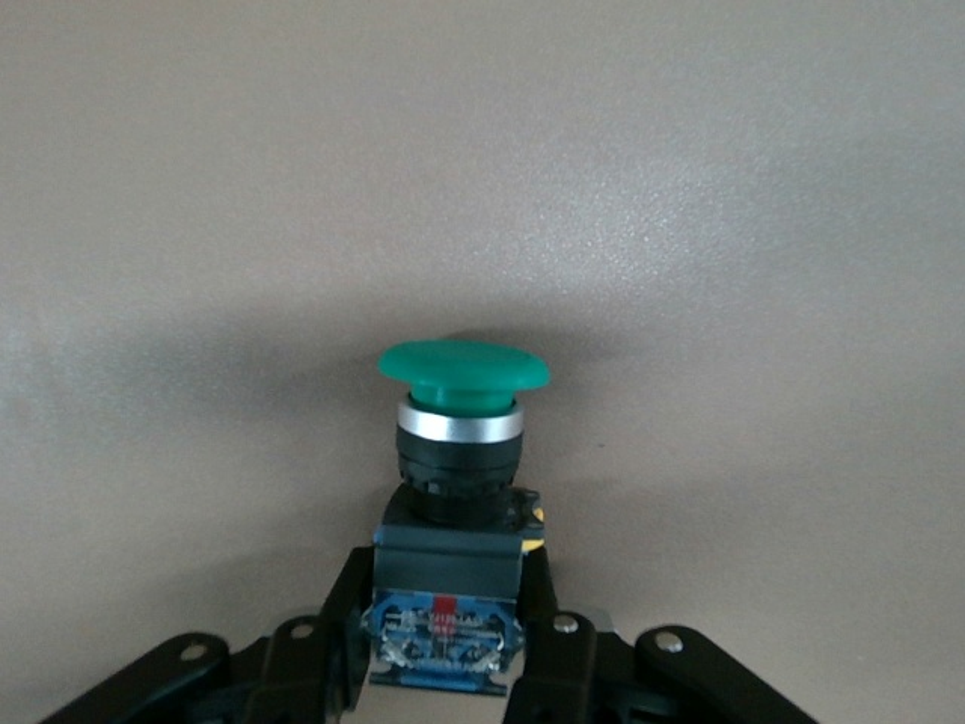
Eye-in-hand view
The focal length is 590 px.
<question>Tell me how long the green-capped button @ (460, 377) is, end to end.</question>
<answer>Based on the photo, the length of the green-capped button @ (460, 377) is estimated at 1.4 inches.</answer>
<question>Quick one: depth of the green-capped button @ (460, 377)?</question>
<answer>From where the picture was taken, the green-capped button @ (460, 377) is about 4.9 inches away.</answer>
